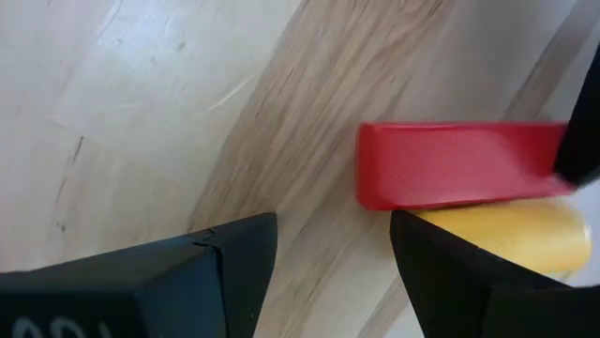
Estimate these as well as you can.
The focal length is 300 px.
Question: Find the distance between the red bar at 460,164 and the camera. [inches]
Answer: roughly 4.2 inches

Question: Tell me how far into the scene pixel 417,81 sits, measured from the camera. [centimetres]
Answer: roughly 11.1 centimetres

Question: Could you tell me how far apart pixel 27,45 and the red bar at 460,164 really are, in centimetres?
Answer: roughly 13.6 centimetres

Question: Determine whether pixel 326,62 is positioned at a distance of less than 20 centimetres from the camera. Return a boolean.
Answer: true

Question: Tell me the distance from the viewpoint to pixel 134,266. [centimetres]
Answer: roughly 4.7 centimetres

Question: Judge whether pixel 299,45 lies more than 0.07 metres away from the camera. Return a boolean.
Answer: true

